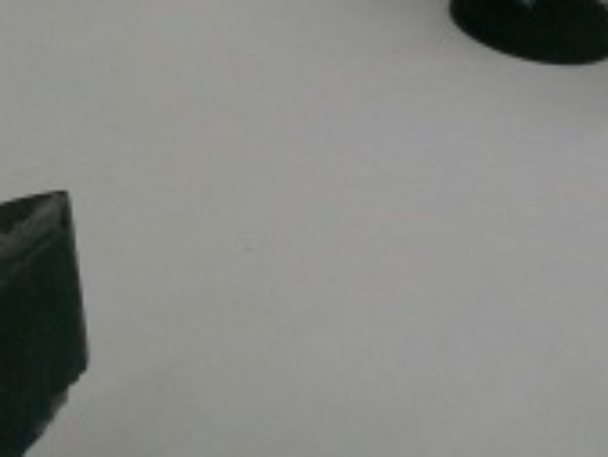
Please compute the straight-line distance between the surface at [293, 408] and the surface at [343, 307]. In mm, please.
Around 35 millimeters, point to point.
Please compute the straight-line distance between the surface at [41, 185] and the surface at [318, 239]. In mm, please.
Around 84 millimeters, point to point.
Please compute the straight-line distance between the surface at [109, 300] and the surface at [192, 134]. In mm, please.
Around 78 millimeters, point to point.
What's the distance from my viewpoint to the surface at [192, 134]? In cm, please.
I'd say 26.6 centimeters.
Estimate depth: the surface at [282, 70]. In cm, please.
30.5 centimeters, roughly.
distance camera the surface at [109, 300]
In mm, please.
I'd say 208 millimeters.
